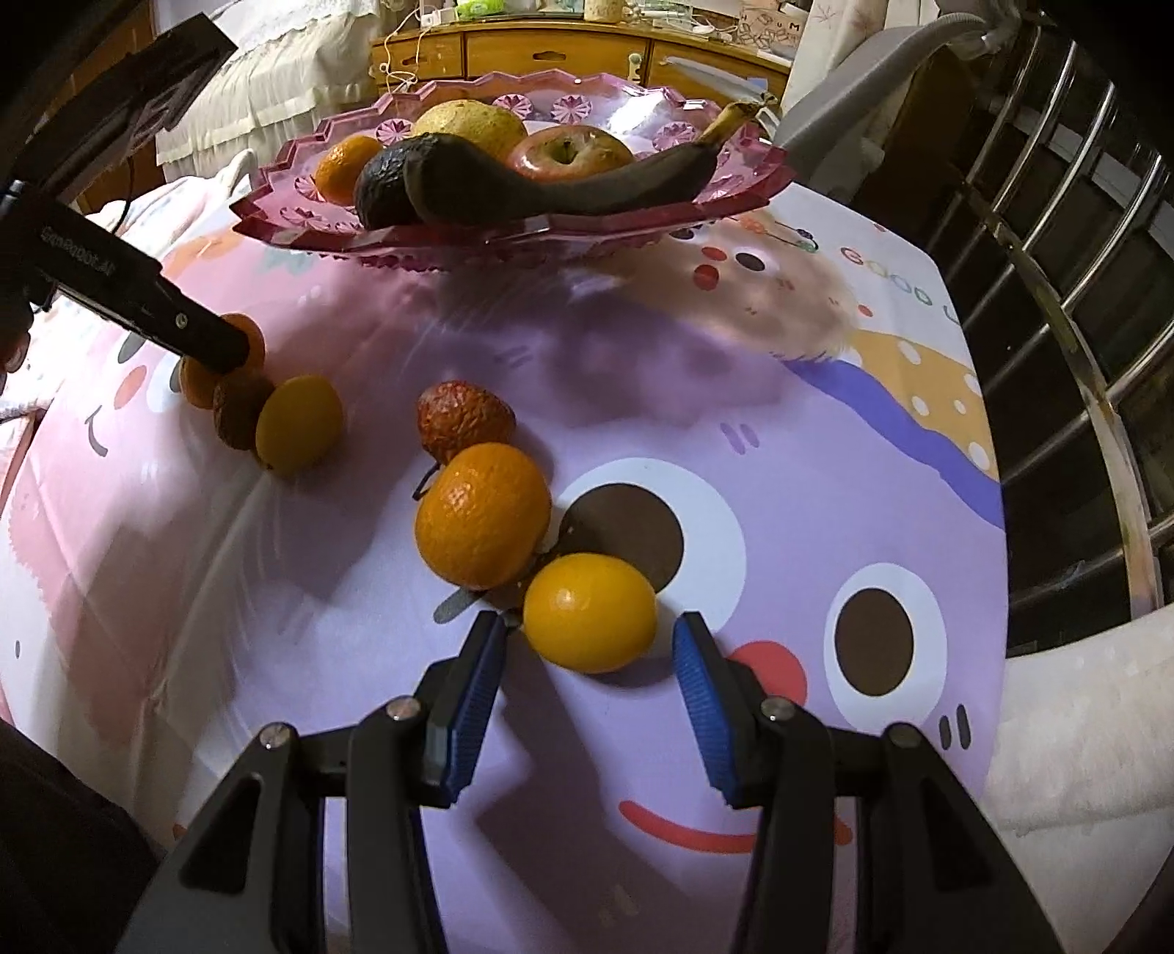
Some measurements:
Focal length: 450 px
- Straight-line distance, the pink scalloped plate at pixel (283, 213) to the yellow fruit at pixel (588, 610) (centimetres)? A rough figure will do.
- Roughly 22cm in a straight line.
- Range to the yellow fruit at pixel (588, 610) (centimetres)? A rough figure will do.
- Its depth is about 11cm.
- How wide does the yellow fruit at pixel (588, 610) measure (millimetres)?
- Looks like 34mm.
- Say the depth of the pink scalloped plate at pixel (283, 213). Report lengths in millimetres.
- It's roughly 139mm from the lens.
